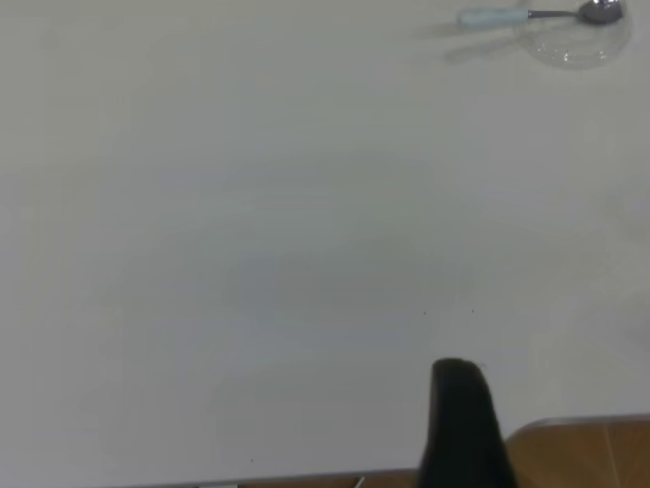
The spoon at (537, 16) appears at a camera distance of 582 millimeters.
The distance from the camera to the point at (466, 260) is 501 millimeters.
The distance between the lens and the point at (165, 142) is 552 millimeters.
The point at (287, 217) lies at roughly 521 millimeters from the camera.
From where the picture was taken, the point at (472, 294) is about 490 millimeters away.
